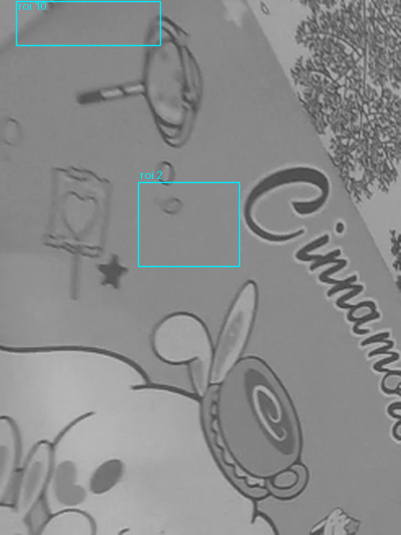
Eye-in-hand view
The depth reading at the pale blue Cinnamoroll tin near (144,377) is 12.4 centimetres.
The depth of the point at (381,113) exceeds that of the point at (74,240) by 14.8 centimetres.
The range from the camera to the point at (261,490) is 14.1 centimetres.
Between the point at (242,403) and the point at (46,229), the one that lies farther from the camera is the point at (242,403).
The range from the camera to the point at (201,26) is 12.8 centimetres.
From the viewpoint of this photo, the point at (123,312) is 12.1 centimetres away.
